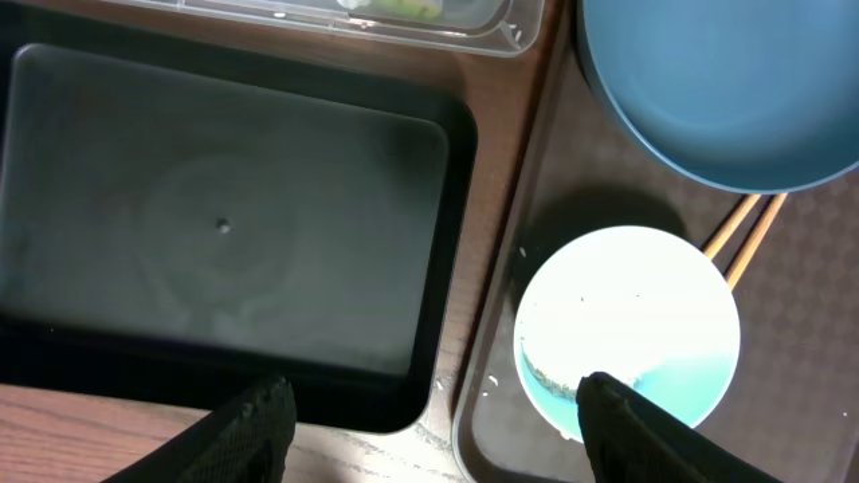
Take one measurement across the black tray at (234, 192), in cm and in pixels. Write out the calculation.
Physical size ≈ 19.6 cm
Edge pixels: (176, 404), (242, 52)
Size in the image = √((242 − 176)² + (404 − 52)²) = 358 px
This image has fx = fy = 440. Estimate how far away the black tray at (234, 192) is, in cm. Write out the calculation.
Distance from the camera = focal length × physical size / size in the image = 440 × 19.6 / 358 = 24.1 cm
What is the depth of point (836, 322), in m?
0.297
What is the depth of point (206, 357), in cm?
26.9
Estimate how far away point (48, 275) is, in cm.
25.7
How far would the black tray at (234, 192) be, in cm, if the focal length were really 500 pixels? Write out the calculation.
Distance from the camera = focal length × physical size / size in the image = 500 × 19.6 / 358 = 27.4 cm
